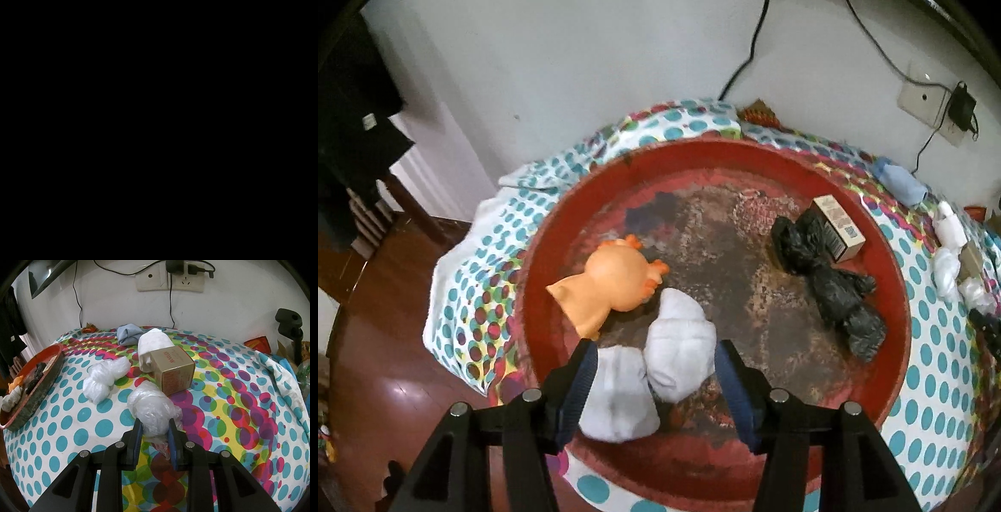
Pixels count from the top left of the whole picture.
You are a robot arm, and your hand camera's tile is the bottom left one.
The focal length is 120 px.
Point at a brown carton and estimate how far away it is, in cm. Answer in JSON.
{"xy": [174, 369], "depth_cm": 12.5}
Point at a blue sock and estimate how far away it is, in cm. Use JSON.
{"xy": [128, 334], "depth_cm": 21.5}
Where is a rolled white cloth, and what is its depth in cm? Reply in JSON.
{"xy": [152, 345], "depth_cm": 16.1}
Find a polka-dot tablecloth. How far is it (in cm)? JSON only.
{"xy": [67, 424], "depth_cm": 13.5}
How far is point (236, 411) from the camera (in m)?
0.13
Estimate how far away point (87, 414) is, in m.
0.15
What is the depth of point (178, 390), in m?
0.16
